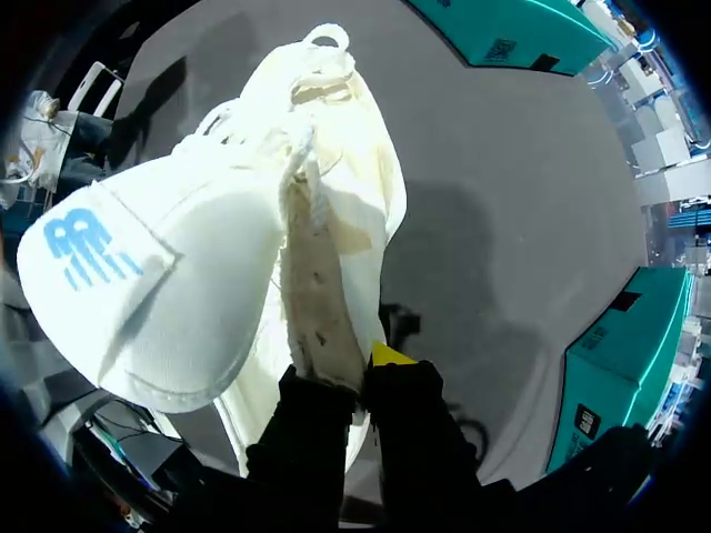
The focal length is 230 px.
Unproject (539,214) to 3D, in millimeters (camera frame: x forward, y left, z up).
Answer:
(208, -203, 46)

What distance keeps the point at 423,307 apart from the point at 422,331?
24 millimetres

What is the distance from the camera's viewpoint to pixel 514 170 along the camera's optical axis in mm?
209

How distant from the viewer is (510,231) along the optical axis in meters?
0.210

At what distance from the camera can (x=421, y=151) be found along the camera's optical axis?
211 millimetres

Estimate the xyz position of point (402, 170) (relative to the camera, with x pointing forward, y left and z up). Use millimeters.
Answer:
(212, -40, 81)

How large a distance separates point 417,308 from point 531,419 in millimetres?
268

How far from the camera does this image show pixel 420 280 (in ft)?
0.695

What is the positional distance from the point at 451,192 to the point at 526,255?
10.9 centimetres

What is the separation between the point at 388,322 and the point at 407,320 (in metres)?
0.018

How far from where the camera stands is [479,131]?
21.0 cm

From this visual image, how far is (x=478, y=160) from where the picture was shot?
210 millimetres

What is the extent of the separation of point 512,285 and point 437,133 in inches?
6.97

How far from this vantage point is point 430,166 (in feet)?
0.693

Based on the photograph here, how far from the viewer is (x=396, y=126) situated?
212 millimetres

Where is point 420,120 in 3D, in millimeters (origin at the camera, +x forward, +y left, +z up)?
(211, -62, 141)

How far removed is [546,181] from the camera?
8.18 inches

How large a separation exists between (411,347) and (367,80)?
28.8cm
